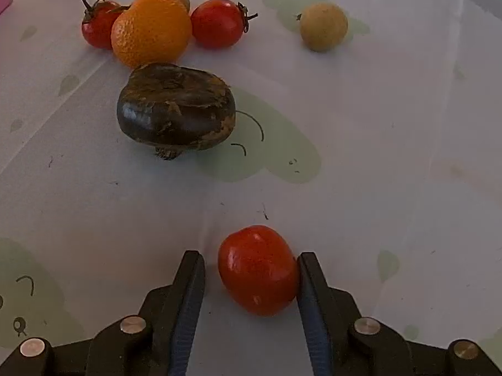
Q: Which edge of the image, left or right, should be trimmed inward to remove the round orange at pixel x=153, y=31 while keeping the small round red tomato at pixel x=257, y=265?
(1) right
(2) left
A: 2
Q: Suppose someone at the camera is told the small round red tomato at pixel x=257, y=265 is rightward of the dark brown wrinkled fruit at pixel x=172, y=108. Were they told the truth?
(1) yes
(2) no
A: 1
Q: If the round orange at pixel x=153, y=31 were slid sideways to the farther side edge of the photo, which edge would it reach, left or right?
(1) right
(2) left
A: 1
